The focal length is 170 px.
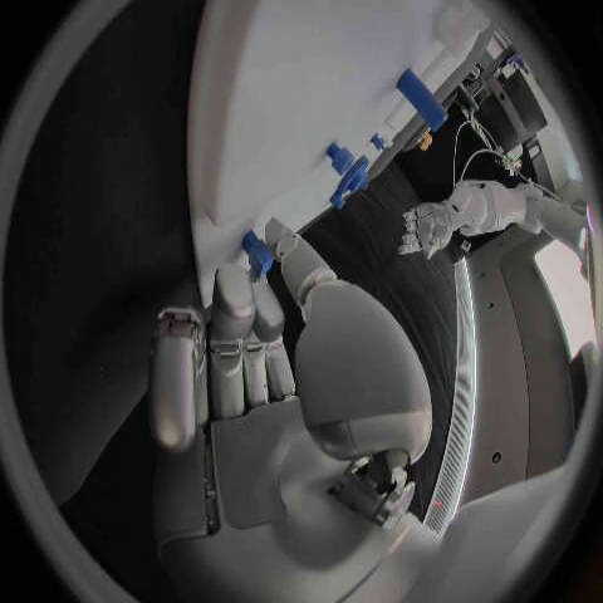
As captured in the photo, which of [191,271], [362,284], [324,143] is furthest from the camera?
[362,284]

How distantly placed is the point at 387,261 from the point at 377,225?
0.823ft

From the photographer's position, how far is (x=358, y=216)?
3.675ft

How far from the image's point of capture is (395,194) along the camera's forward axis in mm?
1501

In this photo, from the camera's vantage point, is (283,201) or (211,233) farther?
(283,201)

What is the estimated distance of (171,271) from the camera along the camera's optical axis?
0.299 ft

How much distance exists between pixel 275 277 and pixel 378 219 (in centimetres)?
99.9

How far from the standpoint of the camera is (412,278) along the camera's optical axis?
49.57 inches

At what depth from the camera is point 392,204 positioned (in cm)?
140.8

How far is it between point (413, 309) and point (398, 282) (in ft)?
0.774

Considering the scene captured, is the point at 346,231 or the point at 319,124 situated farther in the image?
the point at 346,231

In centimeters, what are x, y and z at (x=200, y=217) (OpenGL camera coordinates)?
(-4.9, 3.4, -7.4)

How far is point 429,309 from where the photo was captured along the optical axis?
4.216ft

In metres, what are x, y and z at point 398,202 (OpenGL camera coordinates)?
(1.072, 0.831, -1.489)

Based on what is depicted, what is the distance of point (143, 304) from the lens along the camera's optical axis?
3.25 inches

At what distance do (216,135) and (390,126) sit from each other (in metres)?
0.267

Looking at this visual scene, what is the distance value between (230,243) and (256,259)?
23 millimetres

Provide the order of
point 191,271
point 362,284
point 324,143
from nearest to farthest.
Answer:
point 324,143
point 191,271
point 362,284

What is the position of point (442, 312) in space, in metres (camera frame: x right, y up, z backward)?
(1.560, -0.093, -1.423)

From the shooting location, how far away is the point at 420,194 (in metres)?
1.931

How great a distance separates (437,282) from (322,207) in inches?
77.13

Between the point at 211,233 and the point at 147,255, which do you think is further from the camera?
the point at 211,233

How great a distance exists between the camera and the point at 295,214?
193 mm
